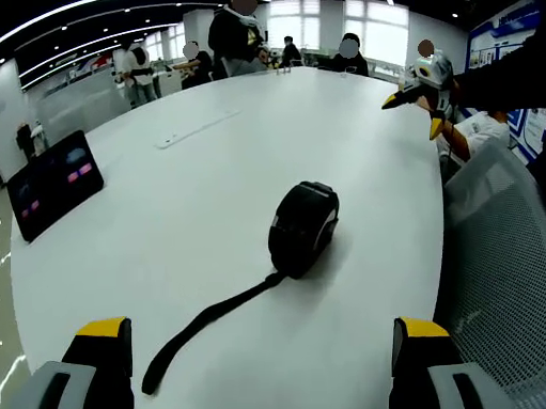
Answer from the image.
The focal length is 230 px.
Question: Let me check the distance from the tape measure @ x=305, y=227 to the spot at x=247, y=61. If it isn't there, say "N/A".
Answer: Approximately 154.4 cm

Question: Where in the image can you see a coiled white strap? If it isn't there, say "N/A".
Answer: N/A

